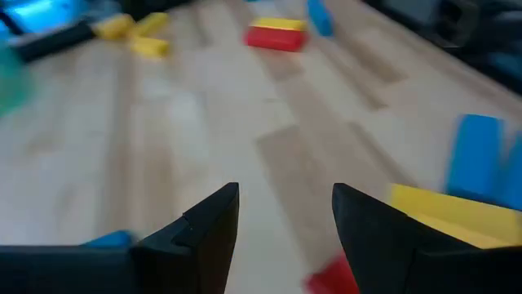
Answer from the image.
To get the red block @ (x=285, y=40) over to the blue block @ (x=477, y=145), would it have to go right or left in the image?

right

The red block @ (x=285, y=40) stays put while the blue block @ (x=477, y=145) is moved to it. Is that move closer to the camera or farther from the camera?

farther

is the yellow block @ (x=292, y=24) right of your jaws?

yes

